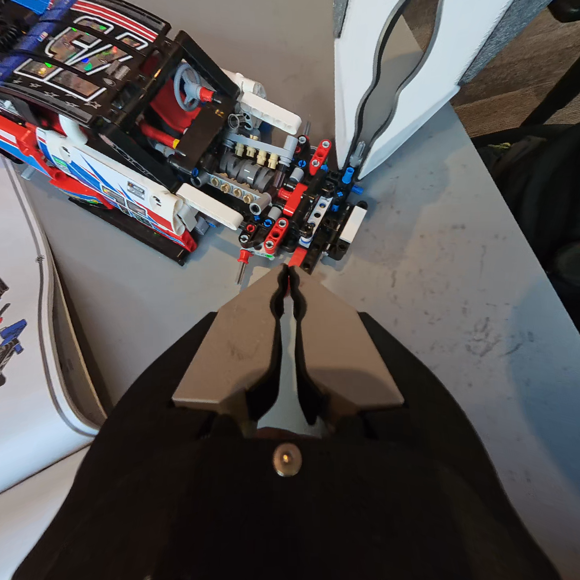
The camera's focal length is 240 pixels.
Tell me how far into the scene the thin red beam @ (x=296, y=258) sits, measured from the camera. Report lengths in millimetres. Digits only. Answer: 164
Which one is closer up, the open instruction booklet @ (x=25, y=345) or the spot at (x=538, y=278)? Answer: open instruction booklet @ (x=25, y=345)
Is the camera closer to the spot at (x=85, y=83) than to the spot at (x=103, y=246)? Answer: yep
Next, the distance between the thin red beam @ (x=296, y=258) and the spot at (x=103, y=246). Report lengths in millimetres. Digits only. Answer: 142
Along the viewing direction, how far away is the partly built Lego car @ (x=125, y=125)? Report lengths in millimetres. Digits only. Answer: 122
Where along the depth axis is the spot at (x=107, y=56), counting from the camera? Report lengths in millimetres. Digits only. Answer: 124
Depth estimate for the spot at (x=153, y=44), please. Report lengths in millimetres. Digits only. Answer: 127
